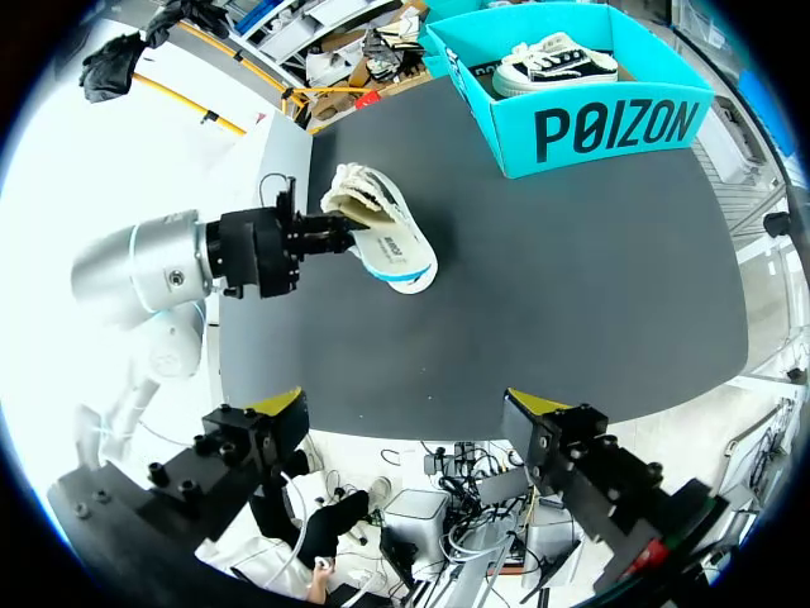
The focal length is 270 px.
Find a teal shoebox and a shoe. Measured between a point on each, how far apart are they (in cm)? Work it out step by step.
Teal shoebox: pixel (575, 133), depth: about 23.4 cm
Shoe: pixel (395, 252), depth: about 30.9 cm
Gap in the image plane: about 27.1 cm
Depth gap = 30.9 - 23.4 = 7.5 cm
Straight-line distance = sqrt(gap in the image plane^2 + depth gap^2) = sqrt(27.1^2 + 7.5^2) = 28.1 cm
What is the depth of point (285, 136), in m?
0.465
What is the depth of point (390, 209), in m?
0.306
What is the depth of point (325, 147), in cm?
52.5
